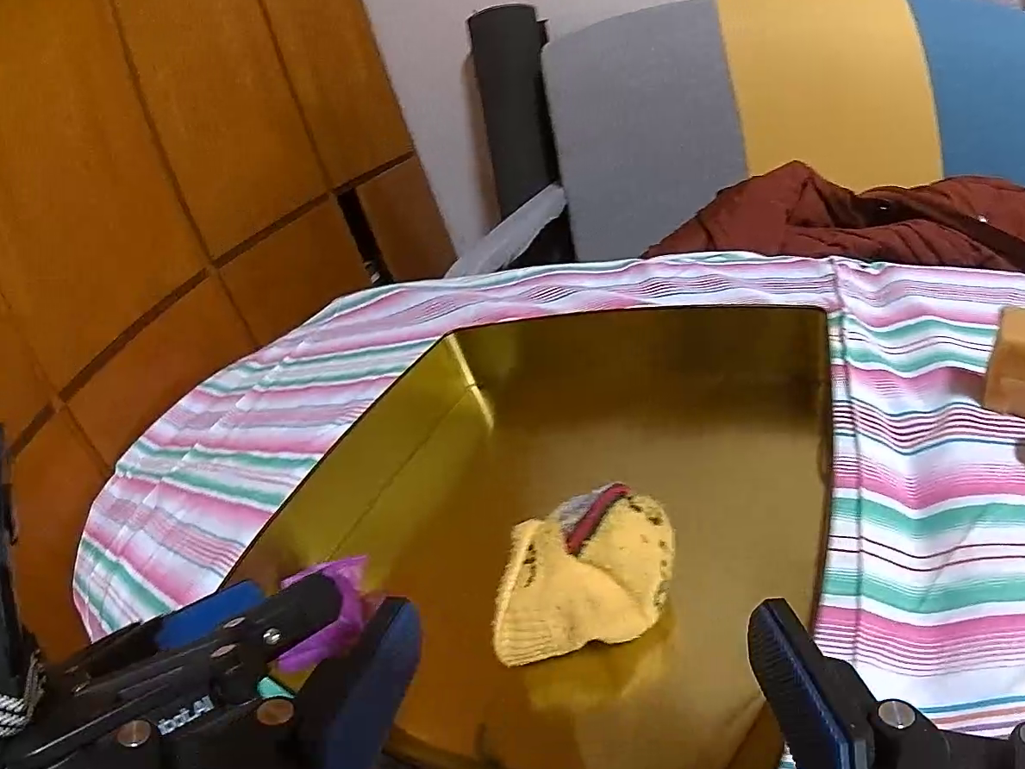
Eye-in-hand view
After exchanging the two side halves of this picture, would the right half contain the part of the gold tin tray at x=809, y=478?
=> no
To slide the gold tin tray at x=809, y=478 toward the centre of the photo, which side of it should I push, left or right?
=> right
